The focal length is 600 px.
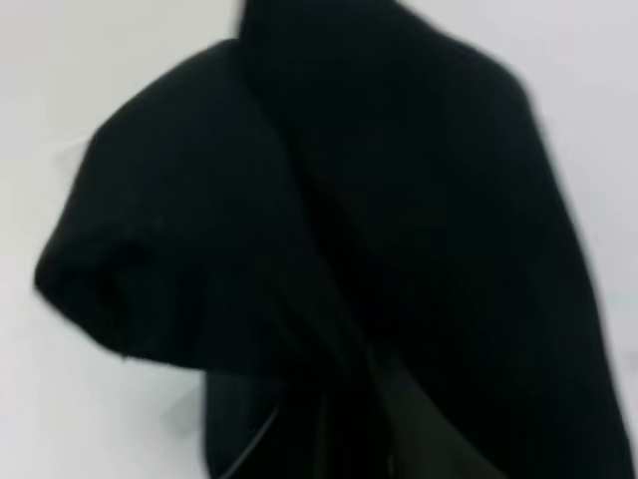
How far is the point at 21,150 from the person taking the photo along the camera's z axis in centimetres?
23.9

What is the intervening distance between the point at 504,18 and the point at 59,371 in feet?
0.970

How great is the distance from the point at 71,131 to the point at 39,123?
1.2 centimetres

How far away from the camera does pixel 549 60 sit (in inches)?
14.09

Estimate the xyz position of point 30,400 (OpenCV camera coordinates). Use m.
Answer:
(-0.110, 0.059, 0.228)

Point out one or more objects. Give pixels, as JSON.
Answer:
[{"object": "dark cloth", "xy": [349, 200]}]

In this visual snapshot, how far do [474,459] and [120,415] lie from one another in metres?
0.191

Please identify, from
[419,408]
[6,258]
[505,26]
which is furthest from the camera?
[505,26]

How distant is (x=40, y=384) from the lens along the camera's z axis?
23.0cm

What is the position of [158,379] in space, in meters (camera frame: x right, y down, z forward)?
(-0.068, 0.055, 0.247)

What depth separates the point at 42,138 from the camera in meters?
0.246

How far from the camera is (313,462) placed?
0.082 metres

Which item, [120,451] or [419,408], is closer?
[419,408]

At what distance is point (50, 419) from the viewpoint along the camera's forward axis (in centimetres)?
23.0

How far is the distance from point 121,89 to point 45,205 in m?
0.061

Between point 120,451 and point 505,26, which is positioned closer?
point 120,451

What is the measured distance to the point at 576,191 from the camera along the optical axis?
13.72 inches

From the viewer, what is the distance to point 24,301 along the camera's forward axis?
0.230 meters
